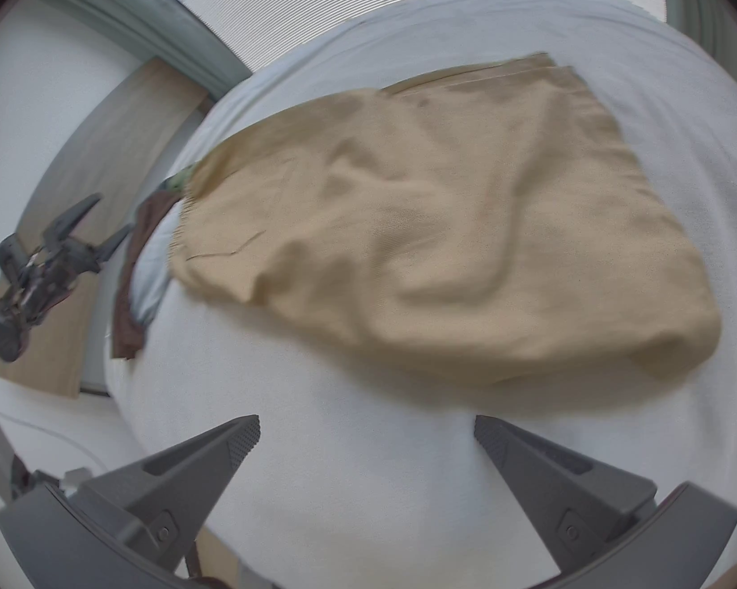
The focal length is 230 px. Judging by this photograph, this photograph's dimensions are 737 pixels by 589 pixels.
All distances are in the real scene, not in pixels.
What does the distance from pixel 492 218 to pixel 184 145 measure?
1345 mm

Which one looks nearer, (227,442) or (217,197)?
(227,442)

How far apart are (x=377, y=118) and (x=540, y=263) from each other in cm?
15.2

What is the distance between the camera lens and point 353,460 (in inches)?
4.32

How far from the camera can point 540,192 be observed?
0.108 m

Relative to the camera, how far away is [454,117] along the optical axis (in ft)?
0.505

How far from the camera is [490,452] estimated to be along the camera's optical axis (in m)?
0.073

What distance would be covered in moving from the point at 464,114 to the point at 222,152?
26.9 centimetres

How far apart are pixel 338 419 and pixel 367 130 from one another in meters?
0.195

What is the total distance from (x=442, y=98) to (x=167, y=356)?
1.450 feet

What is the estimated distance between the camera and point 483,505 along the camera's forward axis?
0.075m

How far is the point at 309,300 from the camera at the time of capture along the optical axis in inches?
4.80

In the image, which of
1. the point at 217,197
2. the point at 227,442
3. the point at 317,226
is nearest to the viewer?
the point at 227,442

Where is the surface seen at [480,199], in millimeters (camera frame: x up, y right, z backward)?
(57, 66, -124)

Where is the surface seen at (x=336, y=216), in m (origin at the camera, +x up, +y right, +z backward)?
(0.043, -0.017, -0.123)

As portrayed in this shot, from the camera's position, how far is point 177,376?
222mm

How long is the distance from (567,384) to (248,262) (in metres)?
0.199

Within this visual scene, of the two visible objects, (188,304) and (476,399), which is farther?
(188,304)

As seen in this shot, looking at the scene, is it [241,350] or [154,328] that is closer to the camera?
[241,350]

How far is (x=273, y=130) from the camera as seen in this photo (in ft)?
0.669

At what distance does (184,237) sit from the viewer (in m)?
0.207

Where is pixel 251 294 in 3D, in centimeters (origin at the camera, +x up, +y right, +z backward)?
(0.1, -7.6, -14.1)

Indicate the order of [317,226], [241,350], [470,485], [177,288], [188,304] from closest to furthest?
[470,485], [317,226], [241,350], [188,304], [177,288]
